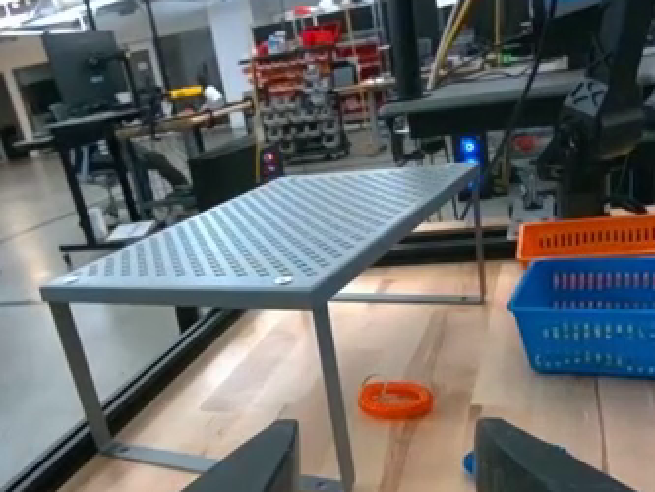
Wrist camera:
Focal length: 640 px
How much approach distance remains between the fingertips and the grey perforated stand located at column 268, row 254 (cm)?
30.5
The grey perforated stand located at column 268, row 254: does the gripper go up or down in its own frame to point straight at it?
down
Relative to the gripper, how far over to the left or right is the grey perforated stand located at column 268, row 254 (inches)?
left: 2.1
